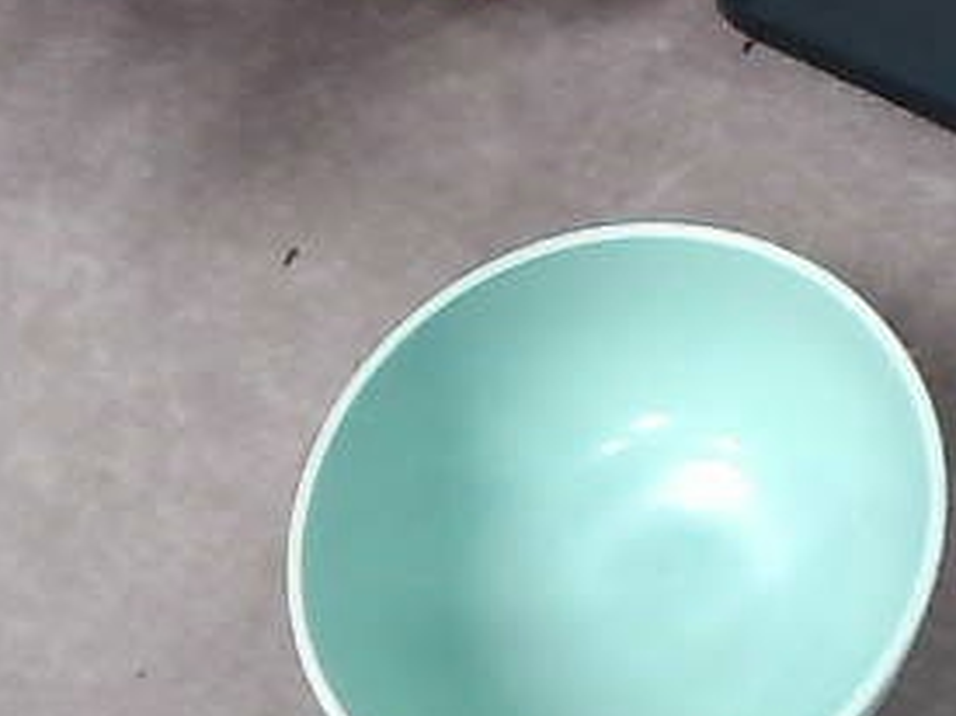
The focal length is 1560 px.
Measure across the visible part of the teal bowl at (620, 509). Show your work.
Actual span ~ 12.2 cm
Opposite edges: (293, 535), (940, 535)
Span in the image = 940 - 293 = 647 px
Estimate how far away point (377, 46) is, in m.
0.409
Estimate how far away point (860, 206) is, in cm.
34.7
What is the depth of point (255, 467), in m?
0.374
